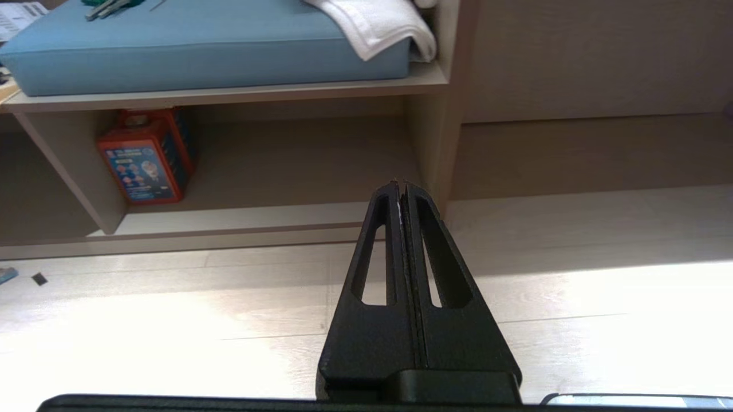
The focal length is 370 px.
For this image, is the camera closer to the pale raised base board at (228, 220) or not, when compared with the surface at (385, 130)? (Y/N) Y.
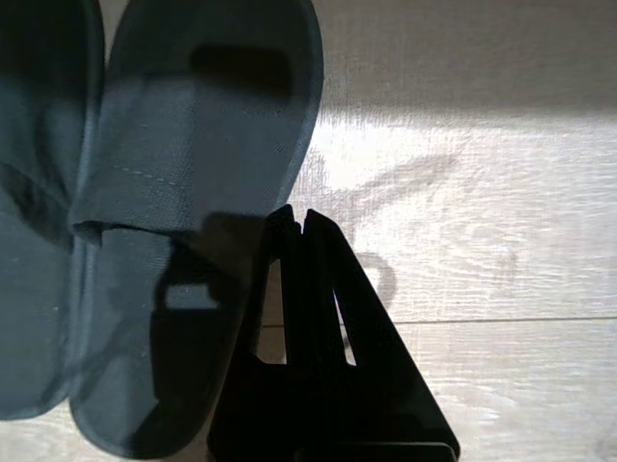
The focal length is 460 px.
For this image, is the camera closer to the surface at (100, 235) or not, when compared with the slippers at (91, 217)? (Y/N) N.
